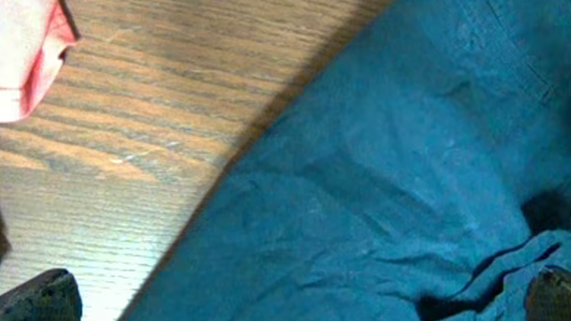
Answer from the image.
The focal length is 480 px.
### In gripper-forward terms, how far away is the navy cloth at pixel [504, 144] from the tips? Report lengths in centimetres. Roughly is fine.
About 21 centimetres.

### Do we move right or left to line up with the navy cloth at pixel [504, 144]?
Right.

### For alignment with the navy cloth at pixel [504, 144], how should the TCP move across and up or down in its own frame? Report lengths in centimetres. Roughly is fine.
14 centimetres right and 8 centimetres down.

